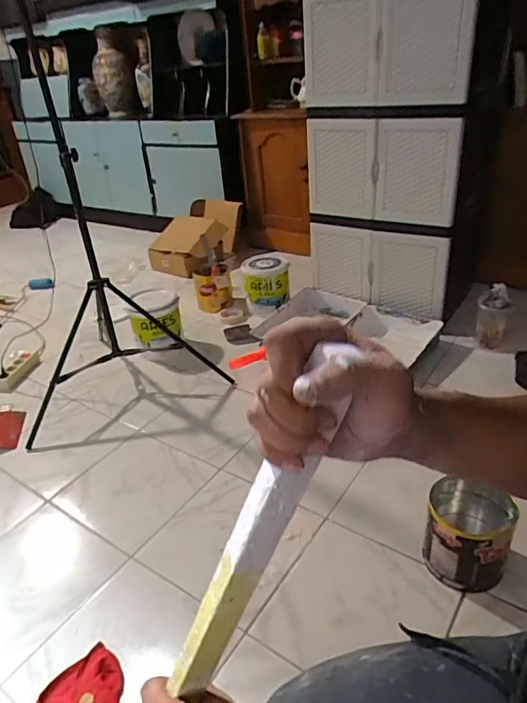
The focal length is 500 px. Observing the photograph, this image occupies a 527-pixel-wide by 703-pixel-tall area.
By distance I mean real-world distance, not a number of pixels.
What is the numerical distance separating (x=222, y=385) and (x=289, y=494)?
125.4 cm

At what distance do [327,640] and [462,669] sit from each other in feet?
1.300

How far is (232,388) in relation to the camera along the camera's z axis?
156.8cm

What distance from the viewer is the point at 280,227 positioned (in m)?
2.553

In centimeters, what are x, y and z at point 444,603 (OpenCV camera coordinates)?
(33.1, 46.2, 91.9)

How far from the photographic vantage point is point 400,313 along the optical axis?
1.813m

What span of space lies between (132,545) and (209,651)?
0.745m

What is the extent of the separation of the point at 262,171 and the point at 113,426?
4.932 feet

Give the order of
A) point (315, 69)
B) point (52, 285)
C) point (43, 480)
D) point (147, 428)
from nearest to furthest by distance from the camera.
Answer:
point (43, 480) → point (147, 428) → point (315, 69) → point (52, 285)

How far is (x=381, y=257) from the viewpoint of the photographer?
179.1cm

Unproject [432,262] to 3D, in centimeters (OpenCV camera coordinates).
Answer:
(58.0, -30.5, 172.0)

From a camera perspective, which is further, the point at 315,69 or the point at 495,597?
the point at 315,69

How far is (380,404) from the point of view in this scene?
30.0 cm

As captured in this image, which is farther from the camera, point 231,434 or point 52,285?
point 52,285

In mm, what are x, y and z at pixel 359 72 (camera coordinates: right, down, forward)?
(319, -929, 1673)

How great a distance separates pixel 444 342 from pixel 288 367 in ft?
4.921

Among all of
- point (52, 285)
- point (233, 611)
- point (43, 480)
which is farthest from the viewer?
point (52, 285)

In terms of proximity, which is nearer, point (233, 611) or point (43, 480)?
point (233, 611)

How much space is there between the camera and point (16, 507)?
124.0cm

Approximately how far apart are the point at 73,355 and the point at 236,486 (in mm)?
919

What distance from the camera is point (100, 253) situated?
2.694 metres

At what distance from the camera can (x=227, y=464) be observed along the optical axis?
1252 mm

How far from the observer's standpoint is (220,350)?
1770 millimetres
